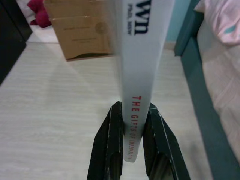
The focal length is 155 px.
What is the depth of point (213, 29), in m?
0.704
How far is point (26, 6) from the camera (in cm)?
128.5
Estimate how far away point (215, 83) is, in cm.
69.3
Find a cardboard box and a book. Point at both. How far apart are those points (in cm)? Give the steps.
Cardboard box: at (81, 32), depth ~ 94.5 cm
Book: at (140, 75), depth ~ 5.8 cm
Difference across the image ~ 42.7 cm
Depth difference = 94.5 - 5.8 = 88.7 cm
Distance = sqrt(difference across the image**2 + depth difference**2) = sqrt(42.7**2 + 88.7**2) = 98.4 cm
